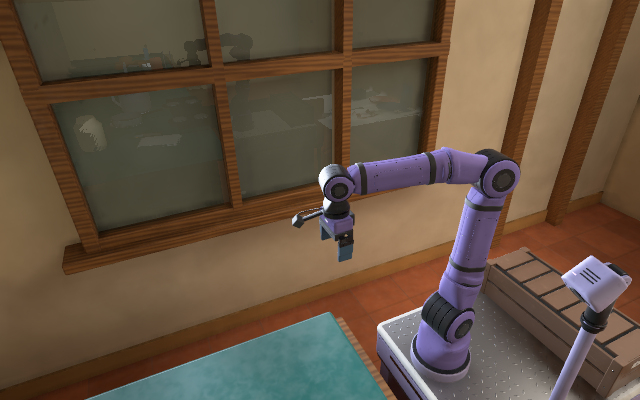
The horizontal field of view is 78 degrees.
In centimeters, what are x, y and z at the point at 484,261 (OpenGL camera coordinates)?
(46.1, -17.2, -110.9)

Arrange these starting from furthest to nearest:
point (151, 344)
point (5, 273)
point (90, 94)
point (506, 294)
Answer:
point (151, 344), point (5, 273), point (90, 94), point (506, 294)

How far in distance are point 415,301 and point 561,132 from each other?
1.847 meters

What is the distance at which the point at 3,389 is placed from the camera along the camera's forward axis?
7.118ft

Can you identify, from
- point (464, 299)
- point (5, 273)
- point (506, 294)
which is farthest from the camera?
point (5, 273)

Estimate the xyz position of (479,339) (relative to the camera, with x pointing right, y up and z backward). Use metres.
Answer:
(0.558, -0.488, -1.384)

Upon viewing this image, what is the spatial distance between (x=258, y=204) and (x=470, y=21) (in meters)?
1.656

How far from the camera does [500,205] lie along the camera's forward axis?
3.402 ft

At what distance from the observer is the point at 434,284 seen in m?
2.991

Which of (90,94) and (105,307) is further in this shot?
(105,307)

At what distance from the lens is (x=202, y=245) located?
2289mm

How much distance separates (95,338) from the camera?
89.50 inches

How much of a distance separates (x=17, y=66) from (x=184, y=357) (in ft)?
5.930

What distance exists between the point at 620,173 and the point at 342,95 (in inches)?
125.49

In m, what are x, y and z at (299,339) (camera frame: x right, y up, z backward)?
(-0.074, -0.506, -1.436)

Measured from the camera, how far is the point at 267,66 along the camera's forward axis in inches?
72.60

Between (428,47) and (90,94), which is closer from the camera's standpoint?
(90,94)

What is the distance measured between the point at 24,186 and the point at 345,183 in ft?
5.284

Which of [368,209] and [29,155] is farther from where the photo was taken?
[368,209]

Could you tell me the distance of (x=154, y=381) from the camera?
4.265 feet

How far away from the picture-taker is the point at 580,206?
3851 mm

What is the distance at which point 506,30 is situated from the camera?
8.215 feet

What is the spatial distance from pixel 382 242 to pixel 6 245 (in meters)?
2.206
